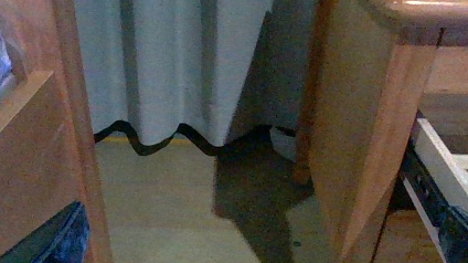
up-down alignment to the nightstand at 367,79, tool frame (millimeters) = down: 108
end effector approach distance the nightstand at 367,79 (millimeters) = 329
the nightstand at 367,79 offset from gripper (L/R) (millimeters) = right: 136
